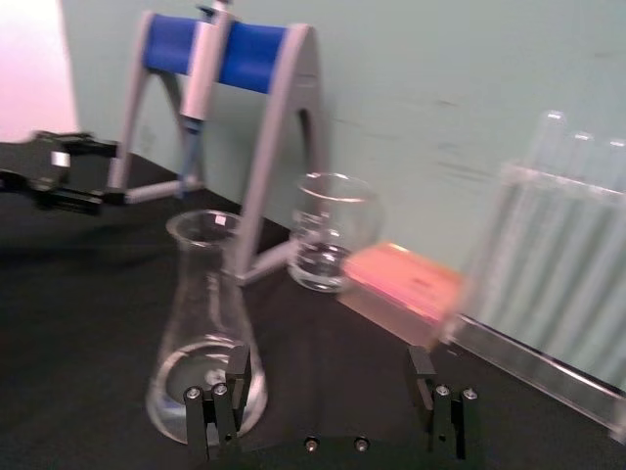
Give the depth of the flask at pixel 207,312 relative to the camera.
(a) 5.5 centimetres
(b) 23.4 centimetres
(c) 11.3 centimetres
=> (b) 23.4 centimetres
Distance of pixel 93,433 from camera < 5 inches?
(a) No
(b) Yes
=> (a) No
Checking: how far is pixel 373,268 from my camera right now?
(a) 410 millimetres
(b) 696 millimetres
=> (a) 410 millimetres
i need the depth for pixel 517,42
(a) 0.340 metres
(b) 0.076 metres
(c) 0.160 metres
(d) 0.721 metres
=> (a) 0.340 metres
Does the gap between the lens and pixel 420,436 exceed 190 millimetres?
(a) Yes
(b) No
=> (a) Yes
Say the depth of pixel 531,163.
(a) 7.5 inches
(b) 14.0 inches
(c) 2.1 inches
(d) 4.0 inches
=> (b) 14.0 inches
